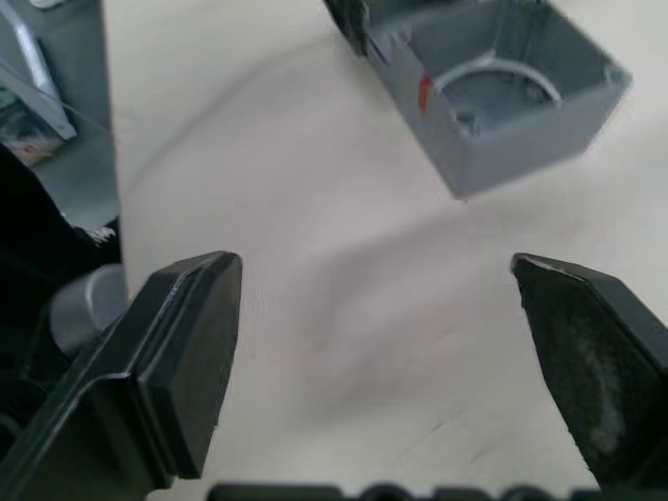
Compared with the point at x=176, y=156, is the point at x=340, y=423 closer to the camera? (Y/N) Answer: Y
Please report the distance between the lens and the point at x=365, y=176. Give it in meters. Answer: 0.196
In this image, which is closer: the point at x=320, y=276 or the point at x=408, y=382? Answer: point at x=408, y=382
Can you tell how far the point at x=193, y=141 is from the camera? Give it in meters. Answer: 0.225
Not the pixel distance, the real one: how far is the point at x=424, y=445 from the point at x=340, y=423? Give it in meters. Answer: 0.030
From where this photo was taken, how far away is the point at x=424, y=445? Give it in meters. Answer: 0.138
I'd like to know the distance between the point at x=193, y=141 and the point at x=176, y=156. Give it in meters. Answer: 0.012
